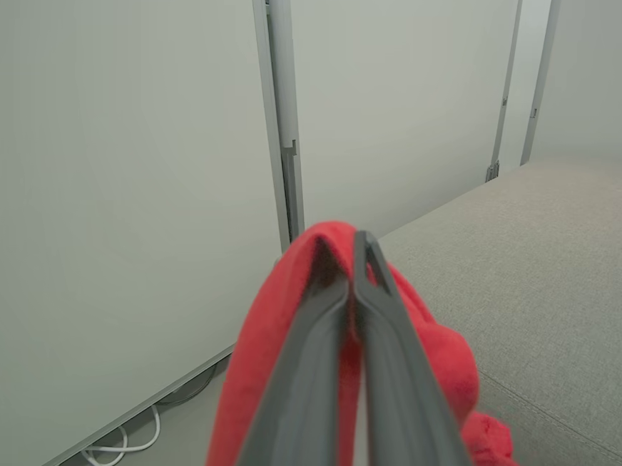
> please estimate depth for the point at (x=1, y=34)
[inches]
About 16.9 inches
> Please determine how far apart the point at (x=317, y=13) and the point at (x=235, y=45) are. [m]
About 0.195 meters
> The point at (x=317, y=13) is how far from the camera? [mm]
About 679 millimeters
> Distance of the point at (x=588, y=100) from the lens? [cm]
About 110.4 centimeters
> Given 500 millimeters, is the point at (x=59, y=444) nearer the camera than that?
No
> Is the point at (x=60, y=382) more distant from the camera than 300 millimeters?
Yes
